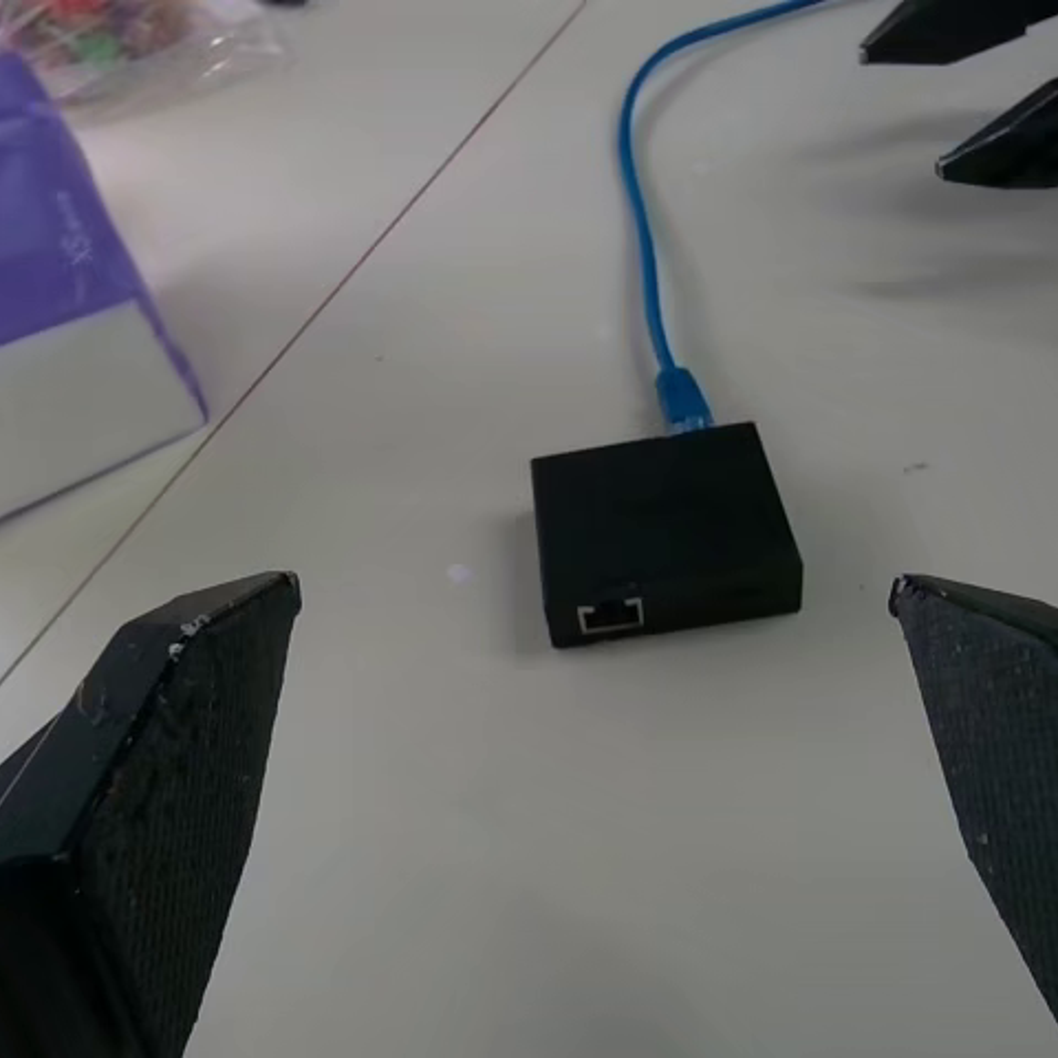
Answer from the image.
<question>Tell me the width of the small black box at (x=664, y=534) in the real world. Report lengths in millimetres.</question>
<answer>52 mm</answer>
